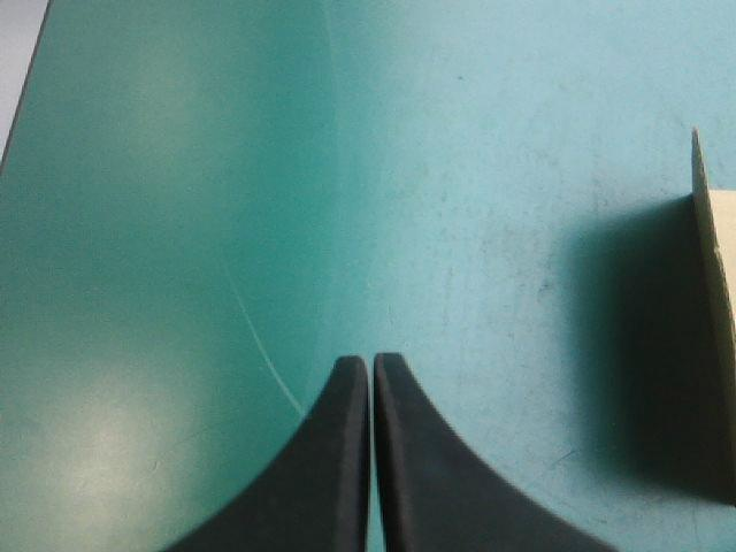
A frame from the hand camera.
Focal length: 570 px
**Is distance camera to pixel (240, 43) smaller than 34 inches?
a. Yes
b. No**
a

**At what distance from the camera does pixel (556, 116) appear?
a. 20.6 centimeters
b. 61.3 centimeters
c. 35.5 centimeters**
c

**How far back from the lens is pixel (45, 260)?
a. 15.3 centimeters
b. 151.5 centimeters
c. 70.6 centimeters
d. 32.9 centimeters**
d

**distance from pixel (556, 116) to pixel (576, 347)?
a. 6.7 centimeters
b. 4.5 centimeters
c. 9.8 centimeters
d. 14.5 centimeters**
d

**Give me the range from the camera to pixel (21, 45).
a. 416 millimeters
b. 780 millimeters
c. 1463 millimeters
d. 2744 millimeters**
a

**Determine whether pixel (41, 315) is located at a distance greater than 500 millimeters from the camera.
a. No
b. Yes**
a

